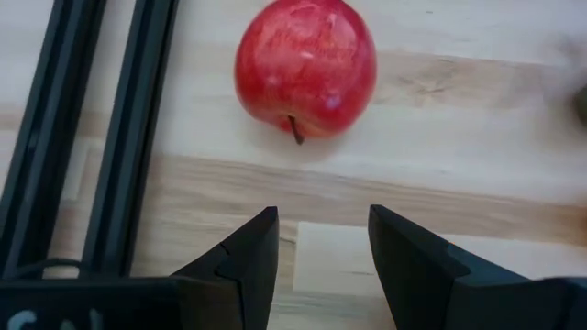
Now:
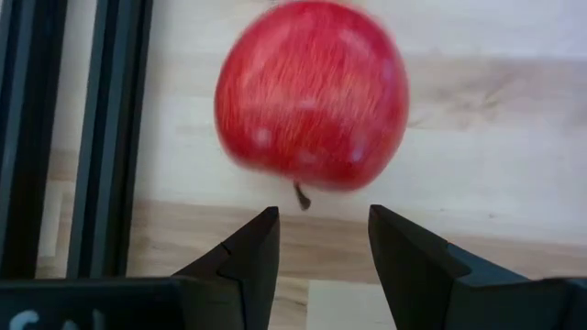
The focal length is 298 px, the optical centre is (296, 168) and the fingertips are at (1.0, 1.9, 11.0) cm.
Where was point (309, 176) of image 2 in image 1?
[304, 113]
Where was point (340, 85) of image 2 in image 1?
[329, 49]
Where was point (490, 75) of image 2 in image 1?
[439, 69]
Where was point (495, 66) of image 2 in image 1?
[443, 62]
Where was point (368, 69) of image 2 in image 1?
[348, 39]
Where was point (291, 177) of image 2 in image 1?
[291, 111]
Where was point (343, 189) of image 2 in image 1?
[329, 129]
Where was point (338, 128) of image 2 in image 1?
[327, 78]
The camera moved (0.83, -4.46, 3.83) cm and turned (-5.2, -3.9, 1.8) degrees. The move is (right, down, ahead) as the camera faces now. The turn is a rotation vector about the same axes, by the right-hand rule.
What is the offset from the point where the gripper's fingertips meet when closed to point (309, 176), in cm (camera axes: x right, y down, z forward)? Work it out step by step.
Match in image 1: (304, 113)
Lens distortion: small
With the camera's turn undone = (304, 113) rotated by (5.2, 3.9, -1.8) degrees = (323, 84)
Parallax in y = 84 - 176 = -92 px
Pixels from centre = 84 - 168 = -84 px
Depth = (focal length × move down - pixels from centre × move ahead) / parallax = (298 × (-4.46) - (-84) × 3.83) / (-92) = (-1329.08 - (-321.72)) / (-92) = -1007.36 / (-92) = 10.9 cm
Right of the camera = (x - centre x) × depth / focal length = (309 - 296) × 10.9 / 298 = 0.5 cm
Down from the camera = (y - centre y) × depth / focal length = (176 - 168) × 10.9 / 298 = 0.3 cm
Offset = (right, down, depth) - fingertips = (0.5, 0.3, 10.9) - (1.0, 1.9, 11.0) = (-0.5, -1.6, -0.1) cm
Is that point where the fingertips would close? maybe
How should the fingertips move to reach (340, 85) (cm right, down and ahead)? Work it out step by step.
Match in image 1: (329, 49)
Lens distortion: small
With the camera's turn undone = (329, 49) rotated by (5.2, 3.9, -1.8) degrees = (347, 14)
Parallax in y = 14 - 85 = -71 px
Pixels from centre = 14 - 168 = -154 px
Depth = (focal length × move down - pixels from centre × move ahead) / parallax = (298 × (-4.46) - (-154) × 3.83) / (-71) = (-1329.08 - (-589.82)) / (-71) = -739.26 / (-71) = 10.4 cm
Right of the camera = (x - centre x) × depth / focal length = (340 - 296) × 10.4 / 298 = 1.5 cm
Down from the camera = (y - centre y) × depth / focal length = (85 - 168) × 10.4 / 298 = -2.9 cm
Offset = (right, down, depth) - fingertips = (1.5, -2.9, 10.4) - (1.0, 1.9, 11.0) = (0.5, -4.8, -0.6) cm
Is that point where the fingertips would close? no
